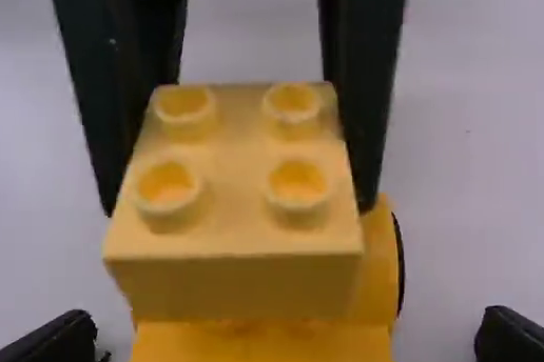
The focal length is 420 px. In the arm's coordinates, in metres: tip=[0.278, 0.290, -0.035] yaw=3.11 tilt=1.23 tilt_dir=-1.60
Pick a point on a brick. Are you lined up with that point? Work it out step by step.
Brick: pixel (237, 228)
Where the gripper would land if it went straight down: (288, 331)
Gap right in the picture ≈ -0.007 m
Gap up in the picture ≈ -0.008 m, after correcting for the viewing angle (in raw pixels, the point is above the landing spot)
Picture right, in the arm's axes = (cos(yaw), sin(yaw)) = (cos(3.11), sin(3.11)) = (-1.000, 0.032)
Picture up, in the arm's axes = (-sin(yaw), cos(yaw)) = (-0.032, -1.000)
Move = gap right × picture right + gap up × picture up = -0.007 × (-1.000, 0.032) + (-0.008) × (-0.032, -1.000) = (0.007, 0.008) m
Goal = tip + move = (0.278, 0.290) + (0.007, 0.008) = (0.285, 0.298) m
Distance to move = √(0.007² + 0.008²) = 0.011 m
Lined up (within 0.02 m)? 0.011 < 0.02, so yes
